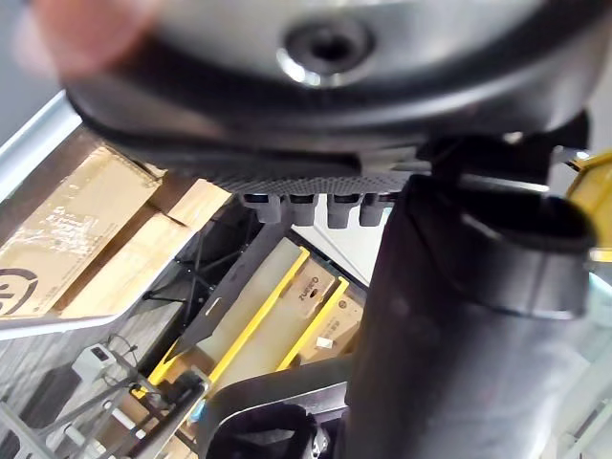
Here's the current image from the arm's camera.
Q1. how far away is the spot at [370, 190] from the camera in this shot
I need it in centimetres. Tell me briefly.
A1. Looks like 8.8 centimetres.

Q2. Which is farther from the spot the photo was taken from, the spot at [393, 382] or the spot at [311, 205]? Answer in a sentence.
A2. I'd go with the spot at [311, 205].

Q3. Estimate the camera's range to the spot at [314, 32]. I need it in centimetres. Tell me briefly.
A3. Roughly 4.1 centimetres from the viewpoint.

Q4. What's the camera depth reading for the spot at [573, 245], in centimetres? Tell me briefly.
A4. Somewhere near 4.3 centimetres.

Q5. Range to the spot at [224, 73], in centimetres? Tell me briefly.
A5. About 4.3 centimetres from the camera.

